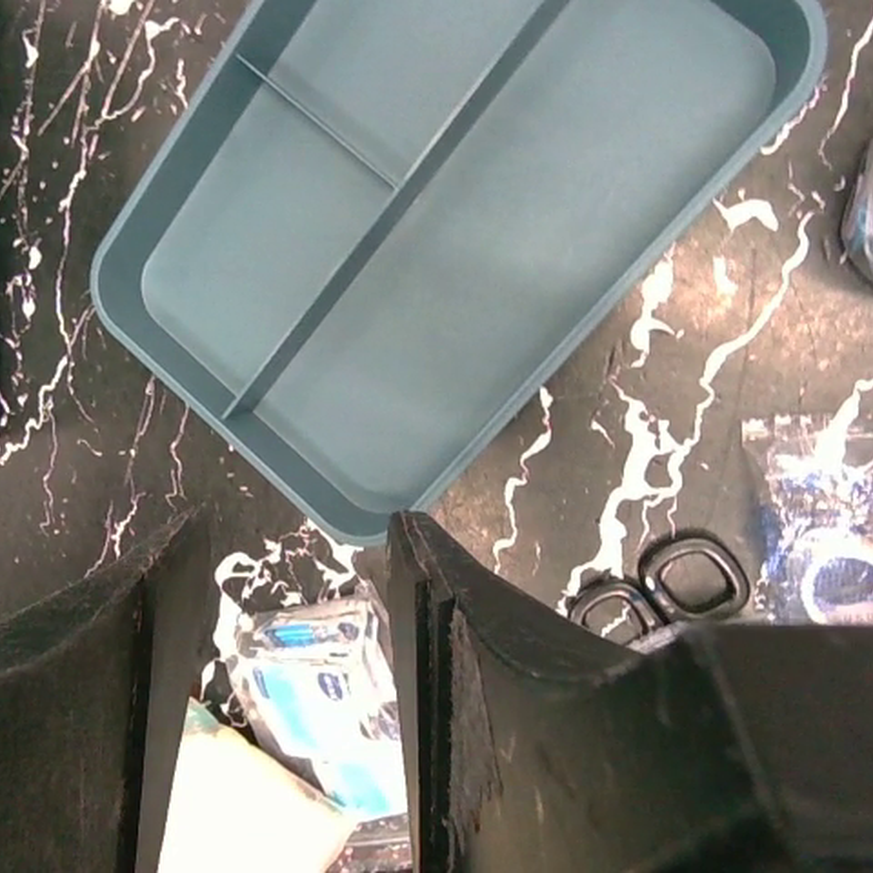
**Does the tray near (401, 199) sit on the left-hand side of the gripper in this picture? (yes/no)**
no

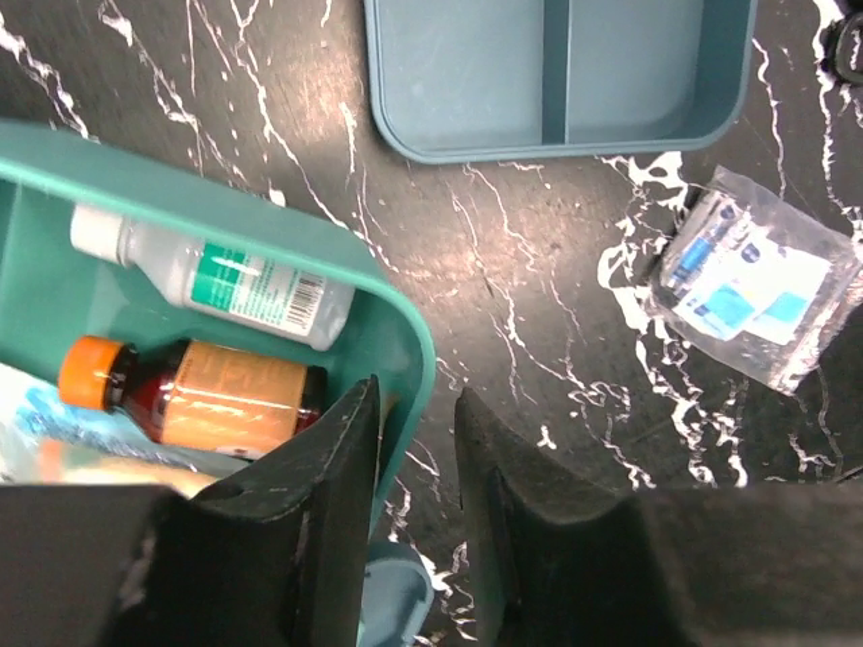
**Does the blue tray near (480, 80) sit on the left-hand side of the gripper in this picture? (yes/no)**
no

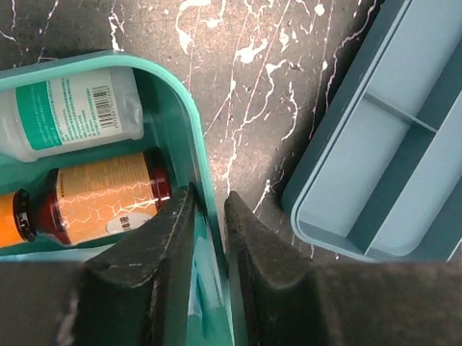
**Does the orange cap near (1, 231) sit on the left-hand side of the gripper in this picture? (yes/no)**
yes

